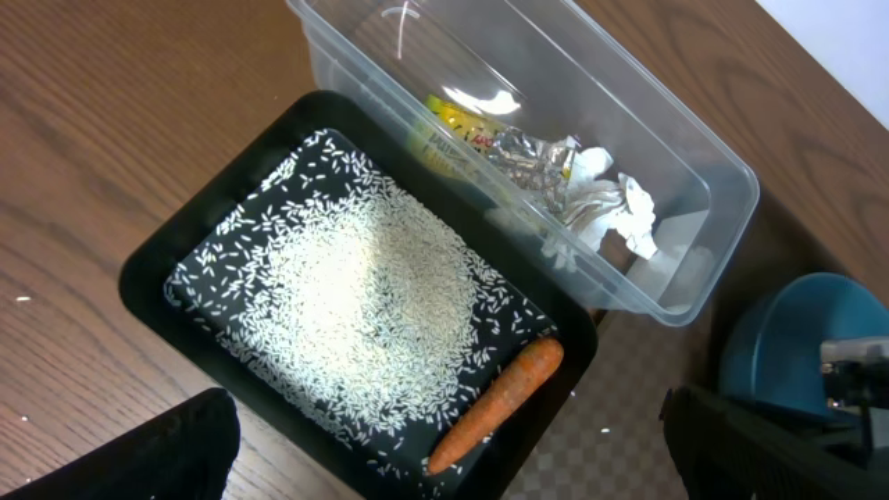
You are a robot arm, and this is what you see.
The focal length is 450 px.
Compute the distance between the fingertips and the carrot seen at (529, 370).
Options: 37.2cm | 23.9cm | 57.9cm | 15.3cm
23.9cm

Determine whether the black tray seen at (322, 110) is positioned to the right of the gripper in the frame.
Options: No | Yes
No

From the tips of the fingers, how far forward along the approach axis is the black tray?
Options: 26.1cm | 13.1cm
26.1cm

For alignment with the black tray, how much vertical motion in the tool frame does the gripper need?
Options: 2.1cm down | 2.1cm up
2.1cm up

